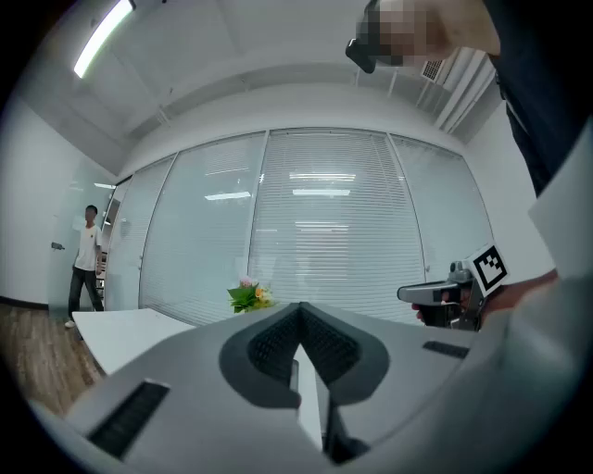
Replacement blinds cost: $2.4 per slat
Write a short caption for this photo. A fisheye view from a gripper shows an office room with glass panels, blinds and a person by the doorway.
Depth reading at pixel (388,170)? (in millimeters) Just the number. 904
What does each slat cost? Each slat costs $2.4.
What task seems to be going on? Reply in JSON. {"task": "operating or demonstrating with hand-held grippers at a table"}
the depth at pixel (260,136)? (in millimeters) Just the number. 1083
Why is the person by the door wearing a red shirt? The shirt of the person by the door is white, not red.
